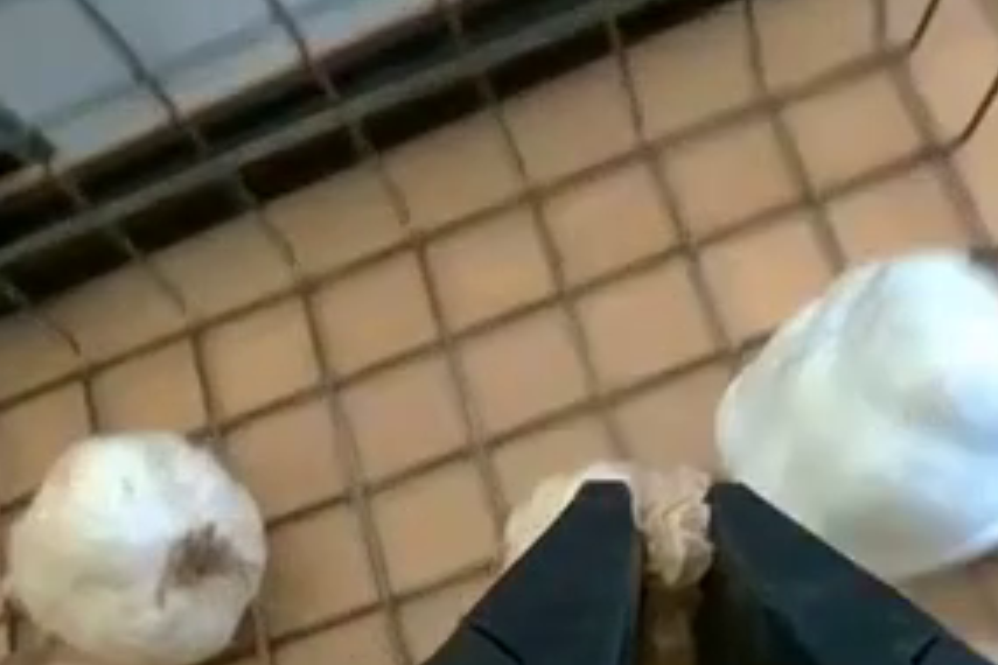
- How much jaw opening does the garlic bulb at (141, 544) require?
- Around 1.8 inches across.
- Depth estimate for the garlic bulb at (141, 544), please.
- 8.5 inches.
